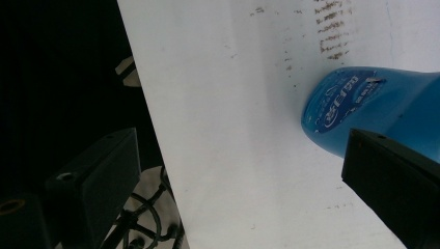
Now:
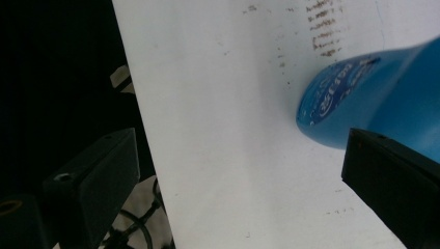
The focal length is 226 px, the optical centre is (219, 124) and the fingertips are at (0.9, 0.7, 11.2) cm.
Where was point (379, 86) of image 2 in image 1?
[383, 113]
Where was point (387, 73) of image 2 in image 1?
[393, 99]
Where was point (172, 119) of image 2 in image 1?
[181, 120]
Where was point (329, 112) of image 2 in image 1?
[334, 125]
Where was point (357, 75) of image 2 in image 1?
[362, 93]
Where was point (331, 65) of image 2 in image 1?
[338, 71]
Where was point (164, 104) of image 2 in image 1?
[172, 105]
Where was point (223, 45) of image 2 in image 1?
[230, 48]
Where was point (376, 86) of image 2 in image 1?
[380, 112]
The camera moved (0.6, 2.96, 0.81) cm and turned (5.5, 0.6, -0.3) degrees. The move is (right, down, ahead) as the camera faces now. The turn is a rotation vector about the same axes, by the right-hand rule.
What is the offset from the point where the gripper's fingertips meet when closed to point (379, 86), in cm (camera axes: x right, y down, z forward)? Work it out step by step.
Match in image 1: (383, 113)
Lens distortion: small
Corrected for the turn = (383, 113) rotated by (-5.5, -0.6, 0.3) degrees = (379, 136)
Shift in y = 136 − 86 = 50 px
Pixels from centre = 136 − 124 = 12 px
Depth = (focal length × move down − pixels from centre × move ahead) / shift = (226 × 2.96 − 12 × 0.81) / 50 = (668.96 − 9.72) / 50 = 659.24 / 50 = 13.2 cm
Right of the camera = (x − centre x) × depth / focal length = (379 − 219) × 13.2 / 226 = 9.3 cm
Down from the camera = (y − centre y) × depth / focal length = (86 − 124) × 13.2 / 226 = -2.2 cm
From the fingertips = (right, down, depth) − fingertips = (9.3, -2.2, 13.2) − (0.9, 0.7, 11.2) = (8.4, -2.9, 2.0) cm
Between the fingers? no
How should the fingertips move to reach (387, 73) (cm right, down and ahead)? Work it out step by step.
Match in image 1: (393, 99)
Lens distortion: small
Corrected for the turn = (393, 99) rotated by (-5.5, -0.6, 0.3) degrees = (388, 122)
Shift in y = 122 − 73 = 49 px
Pixels from centre = 122 − 124 = -2 px
Depth = (focal length × move down − pixels from centre × move ahead) / shift = (226 × 2.96 − (-2) × 0.81) / 49 = (668.96 − (-1.62)) / 49 = 670.58 / 49 = 13.7 cm
Right of the camera = (x − centre x) × depth / focal length = (387 − 219) × 13.7 / 226 = 10.2 cm
Down from the camera = (y − centre y) × depth / focal length = (73 − 124) × 13.7 / 226 = -3.1 cm
From the fingertips = (right, down, depth) − fingertips = (10.2, -3.1, 13.7) − (0.9, 0.7, 11.2) = (9.3, -3.8, 2.5) cm
Between the fingers? no
